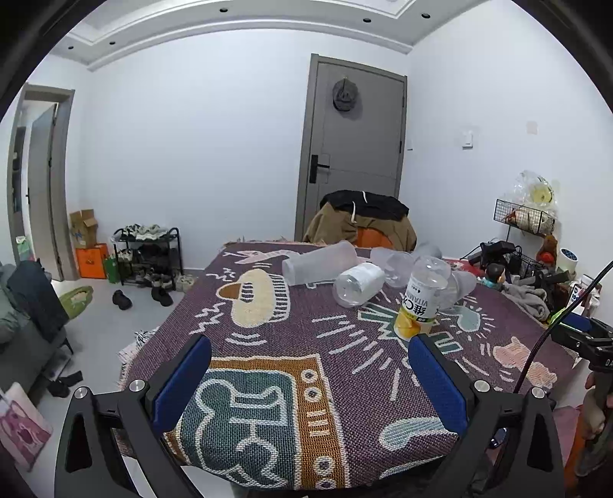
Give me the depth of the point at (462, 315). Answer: 1.4 ft.
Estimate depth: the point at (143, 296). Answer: 5.4 ft.
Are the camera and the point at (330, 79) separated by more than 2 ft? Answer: Yes.
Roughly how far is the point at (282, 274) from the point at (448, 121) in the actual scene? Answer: 5.0 ft.
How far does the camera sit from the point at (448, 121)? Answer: 3.8 ft.
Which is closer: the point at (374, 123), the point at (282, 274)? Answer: The point at (282, 274).
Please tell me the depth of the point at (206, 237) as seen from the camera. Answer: 6.3 ft.
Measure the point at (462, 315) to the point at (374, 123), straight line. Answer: 6.1 ft.
